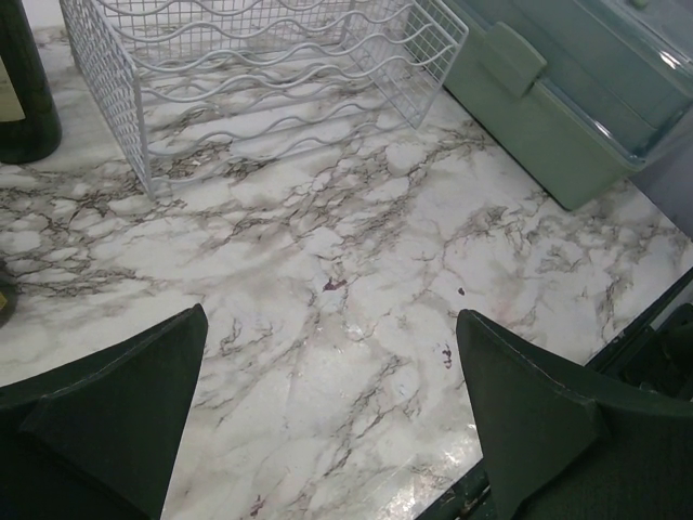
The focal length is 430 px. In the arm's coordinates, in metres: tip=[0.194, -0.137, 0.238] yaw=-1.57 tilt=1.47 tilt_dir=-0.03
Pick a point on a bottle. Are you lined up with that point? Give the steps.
Bottle: pixel (29, 124)
Where the gripper would land, going straight down: (259, 445)
Offset right in the picture ≈ -0.233 m
Offset up in the picture ≈ 0.240 m
Picture right, in the arm's axes = (cos(yaw), sin(yaw)) = (cos(-1.57), sin(-1.57)) = (0.001, -1.000)
Picture up, in the arm's axes = (-sin(yaw), cos(yaw)) = (1.000, 0.001)
Move = offset right × picture right + offset up × picture up = -0.233 × (0.001, -1.000) + 0.240 × (1.000, 0.001) = (0.240, 0.233) m
Goal = tip + move = (0.194, -0.137) + (0.240, 0.233) = (0.434, 0.096) m
Distance to move = √(0.240² + 0.233²) = 0.334 m
Lined up (within 0.02 m)? 0.334 ≥ 0.02, so no
